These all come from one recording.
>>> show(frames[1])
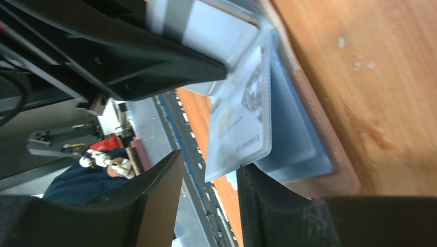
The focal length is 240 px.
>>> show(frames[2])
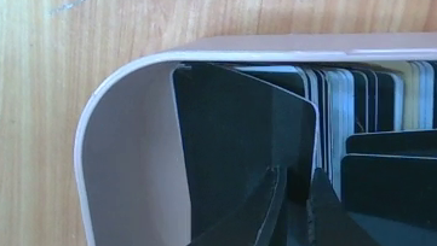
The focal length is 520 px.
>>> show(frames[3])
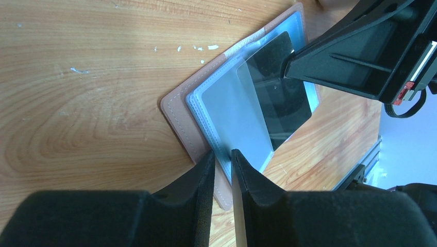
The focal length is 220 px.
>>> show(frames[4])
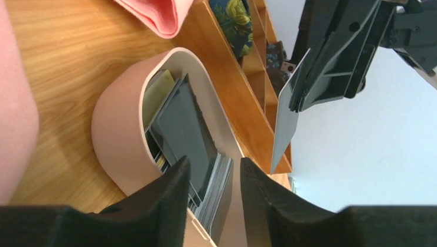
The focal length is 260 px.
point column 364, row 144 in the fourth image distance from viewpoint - 62.4 centimetres.
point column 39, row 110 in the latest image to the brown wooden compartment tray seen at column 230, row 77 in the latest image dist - 18.8 centimetres.
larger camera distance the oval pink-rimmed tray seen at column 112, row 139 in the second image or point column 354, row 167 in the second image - The oval pink-rimmed tray seen at column 112, row 139 in the second image.
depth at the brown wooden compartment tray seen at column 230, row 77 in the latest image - 27.6 centimetres.
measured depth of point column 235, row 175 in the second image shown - 16.4 centimetres.
